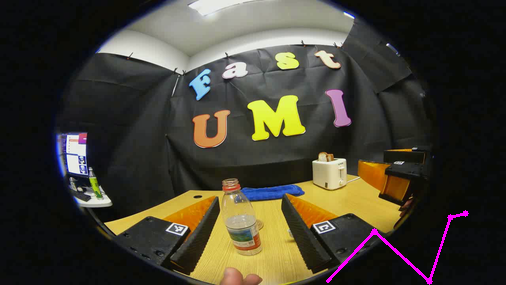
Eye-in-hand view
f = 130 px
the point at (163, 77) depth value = 844 mm
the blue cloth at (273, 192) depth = 549 mm
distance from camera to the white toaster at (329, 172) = 453 mm
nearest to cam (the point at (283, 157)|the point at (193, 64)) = The point at (283, 157)
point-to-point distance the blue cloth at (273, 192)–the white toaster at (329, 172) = 275 mm
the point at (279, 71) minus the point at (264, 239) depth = 552 mm
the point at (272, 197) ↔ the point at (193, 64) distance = 1770 mm
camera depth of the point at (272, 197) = 496 mm
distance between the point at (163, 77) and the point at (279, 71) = 1092 mm
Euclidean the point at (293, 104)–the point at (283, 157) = 375 mm
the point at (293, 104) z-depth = 714 mm
